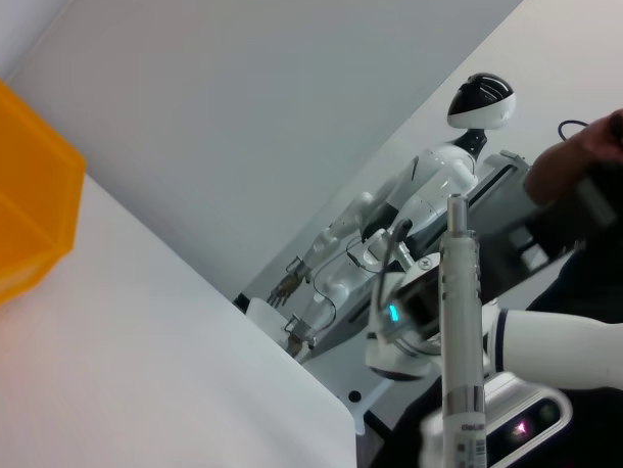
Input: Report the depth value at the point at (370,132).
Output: 31.1 inches
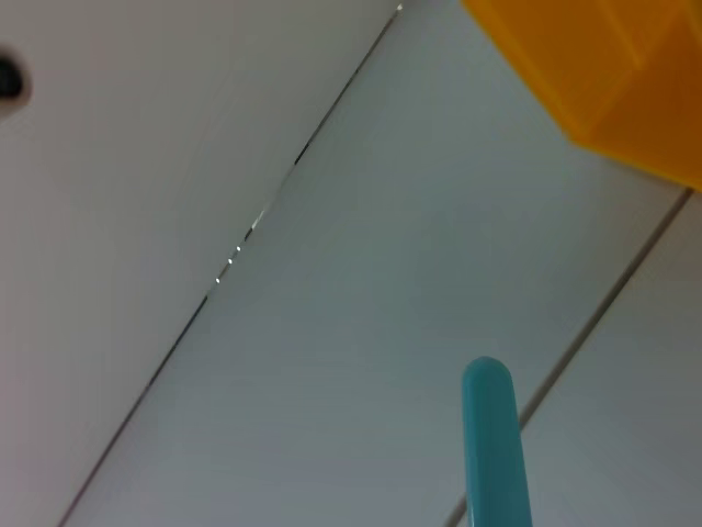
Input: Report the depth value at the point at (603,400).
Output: 15.3 inches
